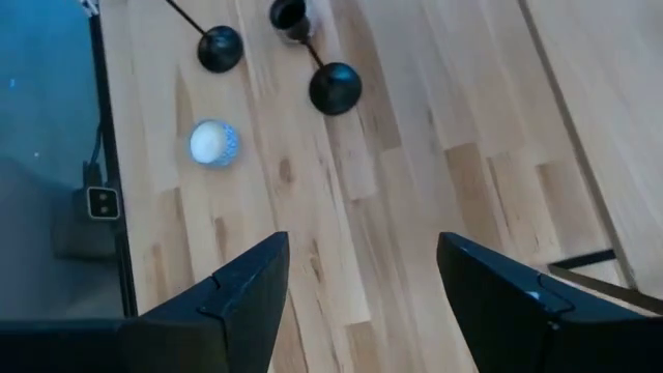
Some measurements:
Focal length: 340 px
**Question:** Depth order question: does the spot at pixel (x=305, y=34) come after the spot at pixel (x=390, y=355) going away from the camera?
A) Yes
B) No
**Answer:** B

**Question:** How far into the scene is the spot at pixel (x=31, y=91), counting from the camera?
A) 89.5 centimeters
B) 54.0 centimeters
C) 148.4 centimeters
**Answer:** B

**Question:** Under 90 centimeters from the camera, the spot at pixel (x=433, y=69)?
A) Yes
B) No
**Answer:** A

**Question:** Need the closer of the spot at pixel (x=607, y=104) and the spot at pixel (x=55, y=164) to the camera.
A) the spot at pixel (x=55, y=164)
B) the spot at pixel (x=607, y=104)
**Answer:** B

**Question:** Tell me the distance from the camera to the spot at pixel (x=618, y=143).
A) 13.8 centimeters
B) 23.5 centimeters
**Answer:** B

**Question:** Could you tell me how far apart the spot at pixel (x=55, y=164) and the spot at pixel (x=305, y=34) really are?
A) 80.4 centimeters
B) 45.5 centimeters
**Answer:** B

